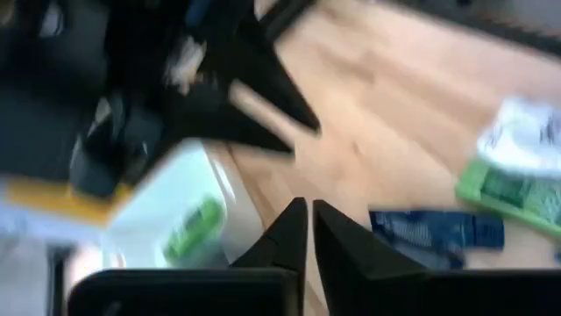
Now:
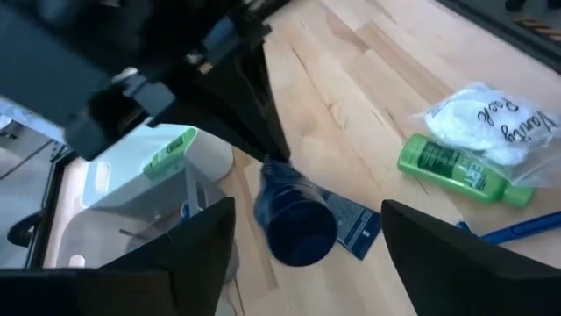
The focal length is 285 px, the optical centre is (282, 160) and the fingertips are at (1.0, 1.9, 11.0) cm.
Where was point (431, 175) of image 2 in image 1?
[498, 203]
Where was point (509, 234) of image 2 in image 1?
out of view
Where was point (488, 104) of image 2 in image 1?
[546, 122]
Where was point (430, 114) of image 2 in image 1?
[490, 145]
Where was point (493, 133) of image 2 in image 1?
out of view
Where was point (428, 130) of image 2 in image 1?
[488, 159]
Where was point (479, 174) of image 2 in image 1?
[557, 207]
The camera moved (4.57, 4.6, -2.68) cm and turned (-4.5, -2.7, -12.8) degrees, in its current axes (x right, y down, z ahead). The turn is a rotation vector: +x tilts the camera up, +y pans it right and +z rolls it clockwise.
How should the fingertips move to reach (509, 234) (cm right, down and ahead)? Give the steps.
Match in image 1: out of view, so can't triangulate
Depth ~ 20.2 cm
Right of the camera ~ 16.3 cm
Down from the camera ~ 5.3 cm
From the fingertips = (right, down, depth) - fingertips = (16.3, 5.3, 20.2) - (1.0, 1.9, 11.0) = (15.3, 3.4, 9.2) cm
If I closed now, would that point be between the fingertips? no
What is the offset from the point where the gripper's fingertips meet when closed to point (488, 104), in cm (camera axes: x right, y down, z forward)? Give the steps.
Match in image 1: (546, 122)
Lens distortion: small
Without the rotation = (546, 122) rotated by (4.5, 2.7, 12.8) degrees = (578, 161)
Shift in x = 578 - 488 = 90 px
Pixels from centre = 578 - 282 = 296 px
Depth = (focal length * move right - pixels from centre * move ahead) / shift = (285 * 4.57 - 296 * (-2.68)) / 90 = (1302.45 - (-793.28)) / 90 = 2095.73 / 90 = 23.3 cm
Right of the camera ~ 17.1 cm
Down from the camera ~ -4.6 cm
From the fingertips = (right, down, depth) - fingertips = (17.1, -4.6, 23.3) - (1.0, 1.9, 11.0) = (16.1, -6.5, 12.3) cm
If I closed now, would that point be between the fingertips? no
